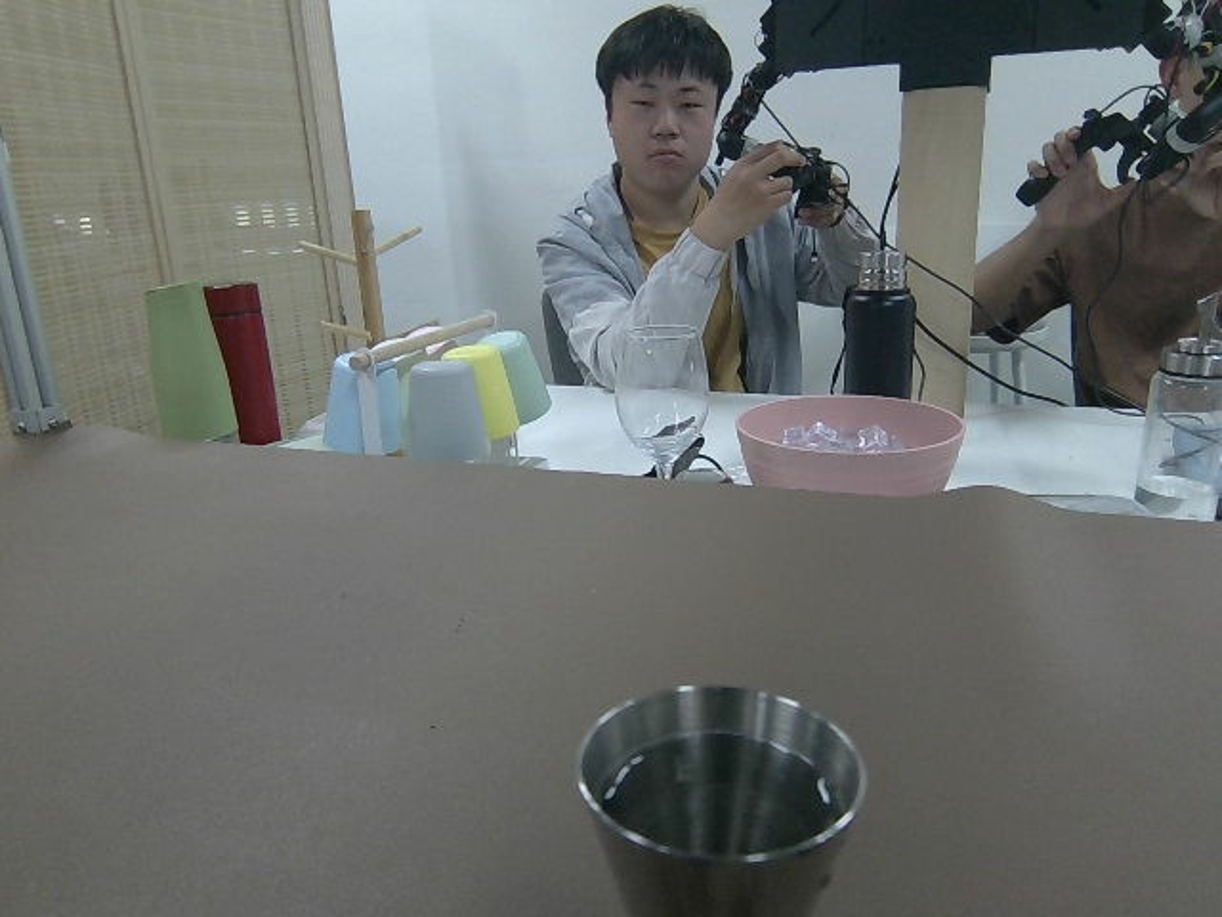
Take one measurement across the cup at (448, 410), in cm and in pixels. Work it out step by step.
Real size ~ 6.5 cm
Endpoints: (407, 410), (482, 410)
Apparent size = 482 - 407 = 75 px
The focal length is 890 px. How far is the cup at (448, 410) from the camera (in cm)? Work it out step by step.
Distance = focal length * real size / apparent size = 890 * 6.5 / 75 = 77.1 cm
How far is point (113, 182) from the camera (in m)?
1.47
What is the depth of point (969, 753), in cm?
32.9
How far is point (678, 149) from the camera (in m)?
1.33
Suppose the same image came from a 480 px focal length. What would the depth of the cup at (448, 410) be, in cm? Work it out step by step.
Distance = focal length * real size / apparent size = 480 * 6.5 / 75 = 41.6 cm
